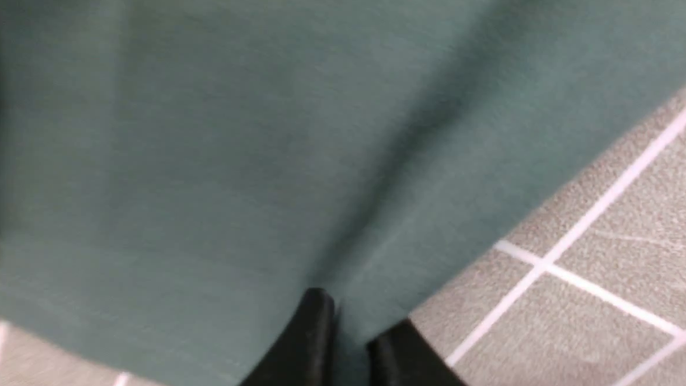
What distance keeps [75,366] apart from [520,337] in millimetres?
133

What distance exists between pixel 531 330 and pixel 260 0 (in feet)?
0.332

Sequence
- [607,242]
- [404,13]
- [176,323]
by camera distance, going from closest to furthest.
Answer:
1. [404,13]
2. [607,242]
3. [176,323]

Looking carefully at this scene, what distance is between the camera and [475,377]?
0.145m

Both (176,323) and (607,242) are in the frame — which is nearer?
(607,242)

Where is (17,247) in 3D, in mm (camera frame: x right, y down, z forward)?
(-85, 14, 137)

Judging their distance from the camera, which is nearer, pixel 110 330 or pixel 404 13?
pixel 404 13

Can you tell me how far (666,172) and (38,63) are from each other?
0.130 metres

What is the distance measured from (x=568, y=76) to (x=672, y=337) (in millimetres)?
77

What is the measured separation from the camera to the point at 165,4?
3.89 inches

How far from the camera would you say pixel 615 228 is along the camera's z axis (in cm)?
11.6

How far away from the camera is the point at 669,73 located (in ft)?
0.312

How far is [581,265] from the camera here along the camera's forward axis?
0.122 m

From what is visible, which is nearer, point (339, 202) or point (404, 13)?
point (404, 13)

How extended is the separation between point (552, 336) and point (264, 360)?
0.083 metres

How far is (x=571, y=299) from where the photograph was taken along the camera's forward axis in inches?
5.02

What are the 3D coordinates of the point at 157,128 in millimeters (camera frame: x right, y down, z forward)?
(-40, -14, 115)

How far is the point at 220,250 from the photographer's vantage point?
0.132 meters

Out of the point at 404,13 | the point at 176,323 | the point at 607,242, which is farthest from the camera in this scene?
the point at 176,323

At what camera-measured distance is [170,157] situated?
0.390 feet

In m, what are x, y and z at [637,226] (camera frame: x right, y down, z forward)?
(0.063, 0.007, 0.115)

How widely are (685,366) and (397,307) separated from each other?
8.5cm

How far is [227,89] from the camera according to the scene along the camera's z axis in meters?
0.108
